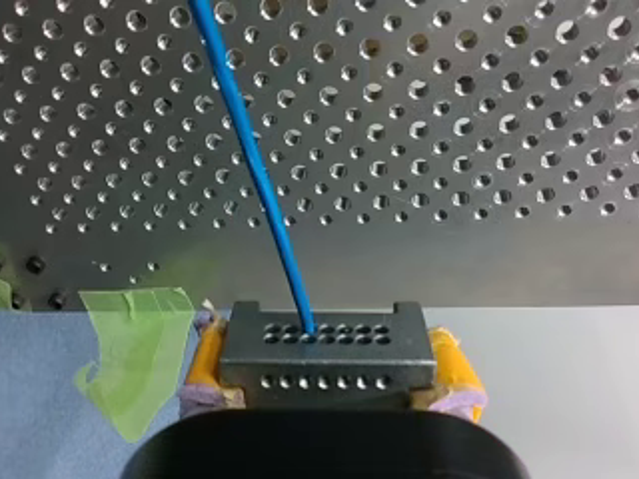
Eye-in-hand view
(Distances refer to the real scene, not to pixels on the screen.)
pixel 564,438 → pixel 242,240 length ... 0.392 meters.
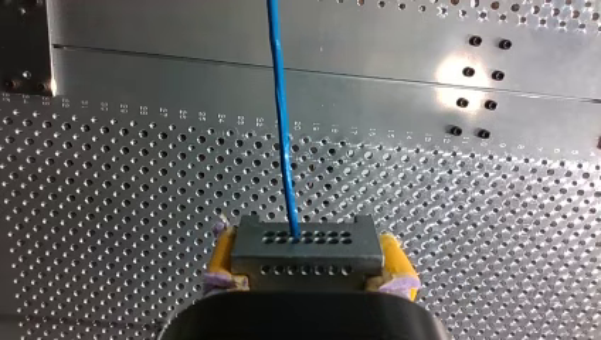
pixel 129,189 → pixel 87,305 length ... 0.163 meters.
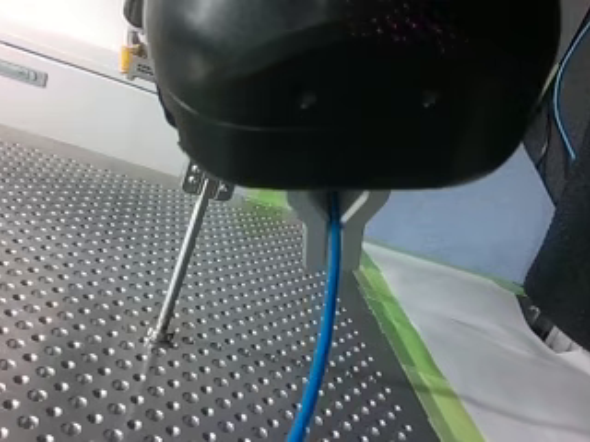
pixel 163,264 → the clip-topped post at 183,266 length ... 0.129 meters.
